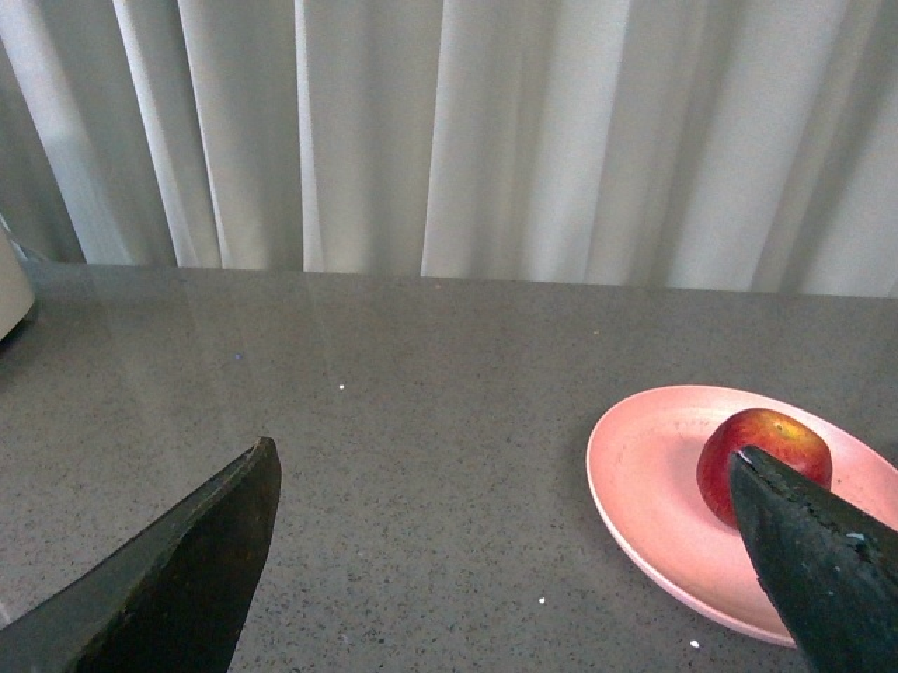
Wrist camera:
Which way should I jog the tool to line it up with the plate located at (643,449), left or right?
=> right
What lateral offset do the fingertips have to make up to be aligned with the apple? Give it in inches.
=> 8.0 in to the right
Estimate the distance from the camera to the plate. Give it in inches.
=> 17.7 in
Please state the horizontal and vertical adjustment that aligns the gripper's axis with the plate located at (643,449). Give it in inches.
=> 5.9 in to the right; 9.0 in down
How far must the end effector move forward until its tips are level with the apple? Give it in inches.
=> 8.1 in
